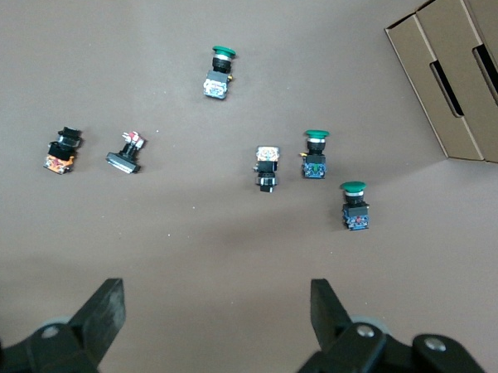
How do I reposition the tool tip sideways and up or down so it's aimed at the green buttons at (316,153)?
Aiming the tool tip at the green buttons at (316,153) without moving forward requires 14.8 centimetres right and 5.2 centimetres up.
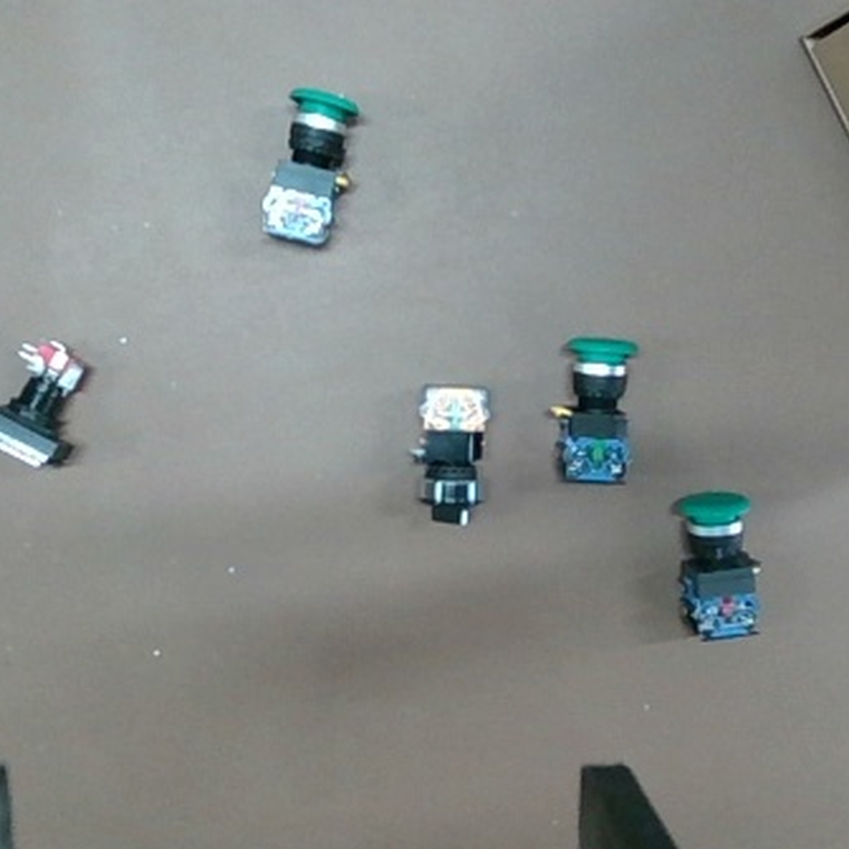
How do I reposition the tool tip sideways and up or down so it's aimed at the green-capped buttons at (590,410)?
Aiming the tool tip at the green-capped buttons at (590,410) without moving forward requires 14.5 centimetres right and 3.5 centimetres up.
